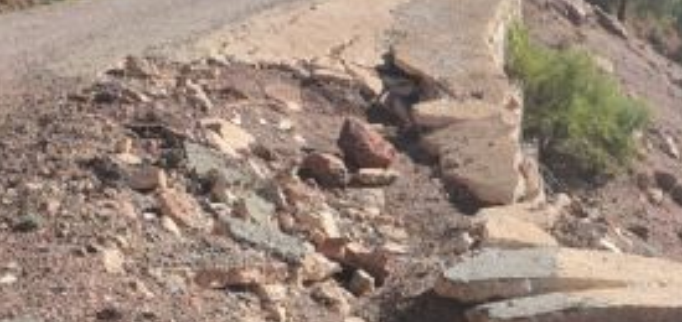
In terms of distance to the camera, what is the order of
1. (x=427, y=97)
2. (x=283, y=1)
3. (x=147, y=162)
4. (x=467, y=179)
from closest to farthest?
(x=147, y=162)
(x=467, y=179)
(x=427, y=97)
(x=283, y=1)

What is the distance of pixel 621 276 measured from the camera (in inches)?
334

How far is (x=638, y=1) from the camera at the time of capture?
105ft

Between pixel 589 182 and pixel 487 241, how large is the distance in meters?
4.80

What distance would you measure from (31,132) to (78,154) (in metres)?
0.80

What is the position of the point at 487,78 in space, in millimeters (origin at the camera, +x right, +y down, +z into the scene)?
(1652, -940, 13587)

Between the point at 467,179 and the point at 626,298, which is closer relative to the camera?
the point at 626,298

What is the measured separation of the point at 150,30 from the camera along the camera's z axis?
13.8m

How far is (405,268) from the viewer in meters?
8.89

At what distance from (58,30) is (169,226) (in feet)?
20.8

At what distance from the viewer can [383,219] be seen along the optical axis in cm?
997

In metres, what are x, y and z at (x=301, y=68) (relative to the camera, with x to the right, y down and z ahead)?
(-0.41, -0.99, 13.01)

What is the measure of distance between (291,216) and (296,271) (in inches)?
38.3

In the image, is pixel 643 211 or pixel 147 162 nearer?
pixel 147 162

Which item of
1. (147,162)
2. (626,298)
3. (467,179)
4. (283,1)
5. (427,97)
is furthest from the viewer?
(283,1)

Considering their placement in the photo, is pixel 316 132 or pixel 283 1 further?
pixel 283 1

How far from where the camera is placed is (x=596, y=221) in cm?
1224

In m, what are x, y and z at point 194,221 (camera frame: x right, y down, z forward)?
(-0.99, 0.42, 8.47)

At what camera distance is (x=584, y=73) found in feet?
48.5

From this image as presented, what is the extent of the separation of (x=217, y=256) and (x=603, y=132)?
7460 mm

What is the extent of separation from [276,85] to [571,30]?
10.5 m

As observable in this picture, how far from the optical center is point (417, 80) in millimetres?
13455

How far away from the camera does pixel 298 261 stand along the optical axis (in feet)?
27.1
